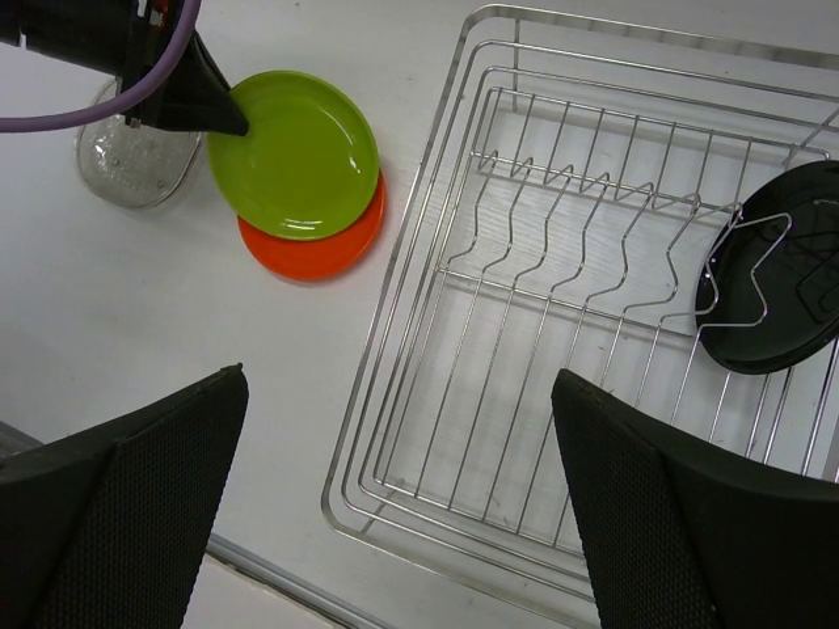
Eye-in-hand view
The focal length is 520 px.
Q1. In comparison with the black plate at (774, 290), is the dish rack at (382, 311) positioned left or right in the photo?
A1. Left.

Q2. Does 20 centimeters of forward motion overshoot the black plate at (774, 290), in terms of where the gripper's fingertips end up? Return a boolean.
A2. True

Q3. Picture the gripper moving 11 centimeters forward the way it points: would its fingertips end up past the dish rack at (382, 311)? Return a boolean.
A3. False

